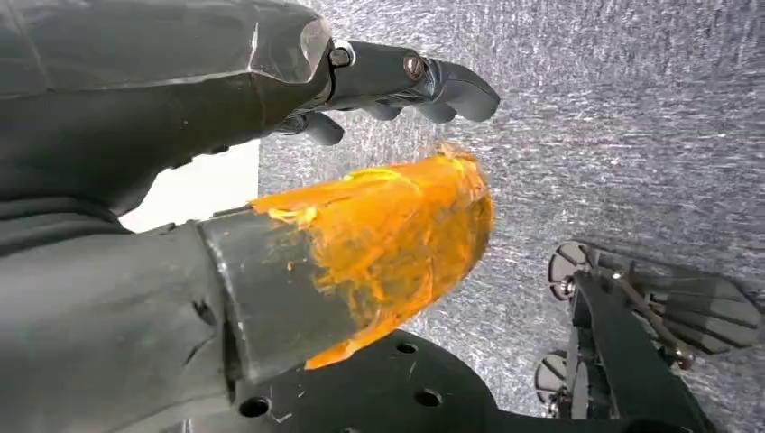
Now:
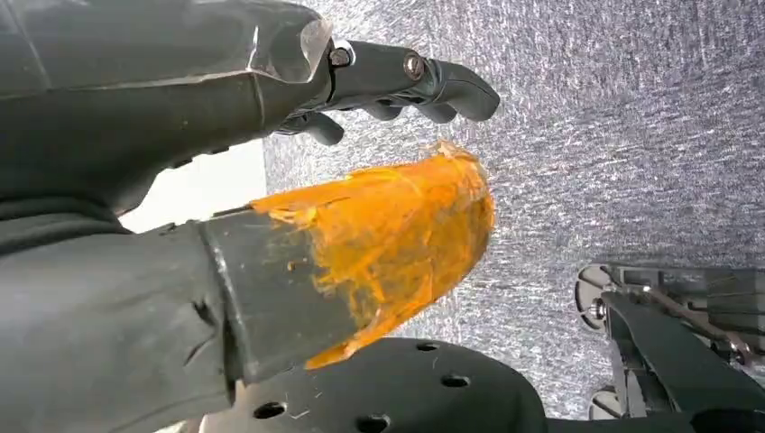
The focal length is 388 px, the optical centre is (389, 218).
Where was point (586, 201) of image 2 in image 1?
[581, 180]
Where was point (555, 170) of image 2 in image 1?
[559, 141]
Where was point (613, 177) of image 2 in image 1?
[614, 161]
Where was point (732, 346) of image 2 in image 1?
[678, 353]
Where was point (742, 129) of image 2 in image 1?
[753, 139]
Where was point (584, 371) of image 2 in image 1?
[540, 333]
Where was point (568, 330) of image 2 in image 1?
[535, 296]
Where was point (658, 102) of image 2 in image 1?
[679, 93]
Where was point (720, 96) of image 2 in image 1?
[743, 100]
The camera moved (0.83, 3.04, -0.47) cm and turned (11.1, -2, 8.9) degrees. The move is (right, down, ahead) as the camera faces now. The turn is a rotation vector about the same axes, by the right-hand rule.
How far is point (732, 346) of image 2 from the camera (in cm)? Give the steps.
Same point in image 1: (678, 353)
Lens distortion: small
Without the rotation = (678, 353) rotated by (-11.1, 2, -8.9) degrees = (751, 395)
Parallax in y = 395 − 346 = 49 px
Pixels from centre = 395 − 218 = 177 px
Depth = (focal length × move down − pixels from centre × move ahead) ÷ parallax = (388 × 3.04 − 177 × (-0.47)) ÷ 49 = (1179.52 − (-83.19)) ÷ 49 = 1262.71 ÷ 49 = 25.8 cm
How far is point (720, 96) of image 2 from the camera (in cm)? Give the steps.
Same point in image 1: (743, 100)
Lens distortion: small
Without the rotation = (743, 100) rotated by (-11.1, 2, -8.9) degrees = (732, 123)
Parallax in y = 123 − 96 = 27 px
Pixels from centre = 123 − 218 = -95 px
Depth = (focal length × move down − pixels from centre × move ahead) ÷ parallax = (388 × 3.04 − (-95) × (-0.47)) ÷ 27 = (1179.52 − 44.65) ÷ 27 = 1134.87 ÷ 27 = 42.0 cm
